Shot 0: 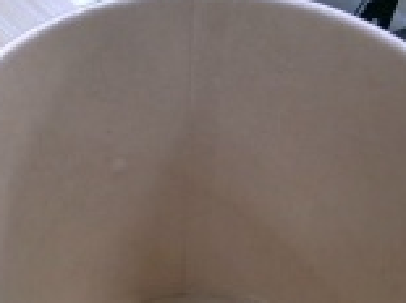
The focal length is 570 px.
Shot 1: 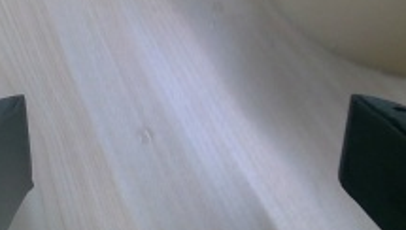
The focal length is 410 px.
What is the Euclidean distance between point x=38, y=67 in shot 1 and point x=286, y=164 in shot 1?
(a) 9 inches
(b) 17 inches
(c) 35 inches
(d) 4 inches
d
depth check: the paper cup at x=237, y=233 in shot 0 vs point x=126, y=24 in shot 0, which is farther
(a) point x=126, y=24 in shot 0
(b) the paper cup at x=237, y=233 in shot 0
b
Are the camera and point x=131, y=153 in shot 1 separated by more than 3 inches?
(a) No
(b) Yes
b
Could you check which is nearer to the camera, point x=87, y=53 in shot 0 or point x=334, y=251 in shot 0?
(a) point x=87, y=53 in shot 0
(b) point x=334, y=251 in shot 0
a
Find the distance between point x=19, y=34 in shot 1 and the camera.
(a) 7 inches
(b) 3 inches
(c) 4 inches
a
